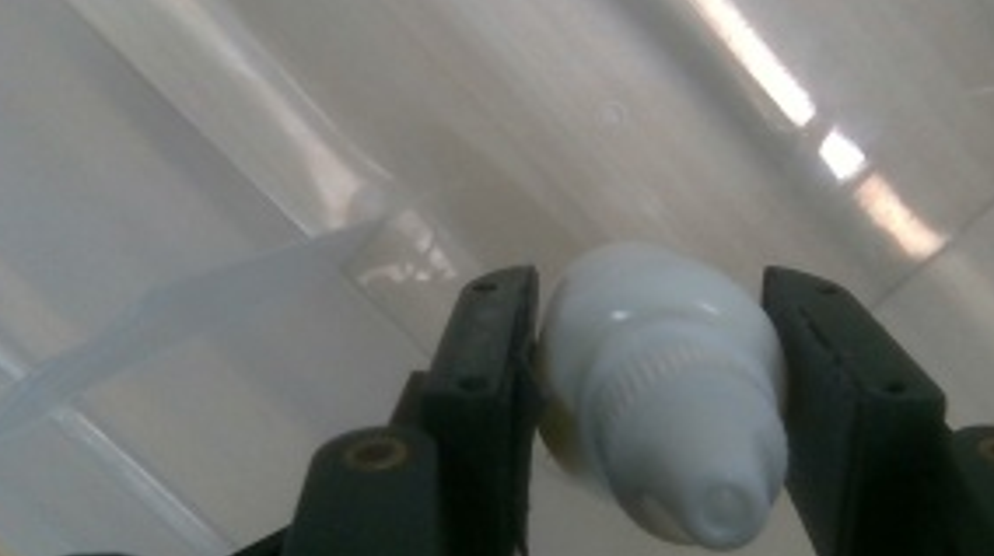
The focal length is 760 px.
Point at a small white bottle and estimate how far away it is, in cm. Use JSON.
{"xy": [663, 354], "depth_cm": 7.9}
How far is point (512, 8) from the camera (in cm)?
16.5
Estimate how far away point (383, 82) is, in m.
0.168
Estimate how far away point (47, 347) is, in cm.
18.1
